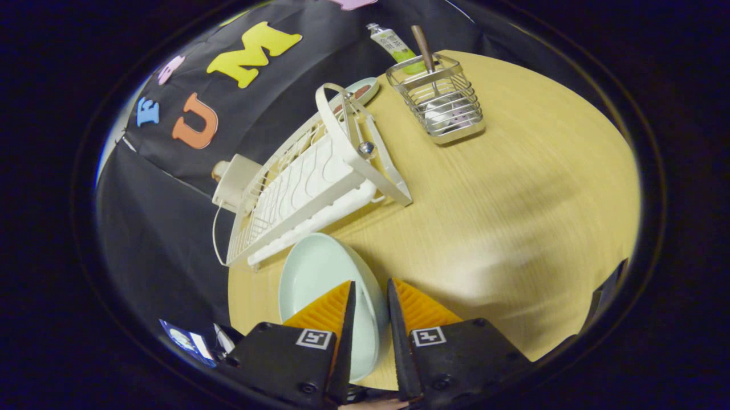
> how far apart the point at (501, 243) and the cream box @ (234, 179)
66.0 centimeters
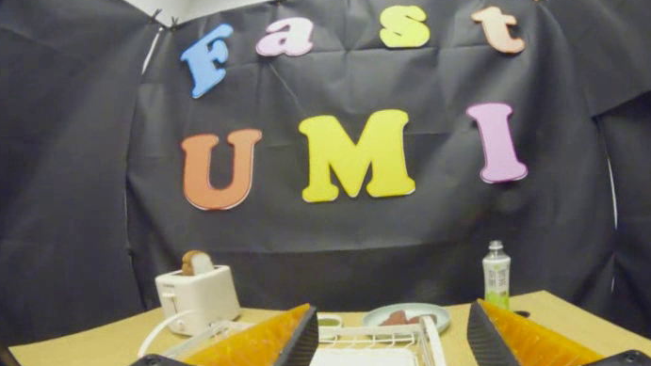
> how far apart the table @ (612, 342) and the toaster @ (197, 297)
81.4 centimeters
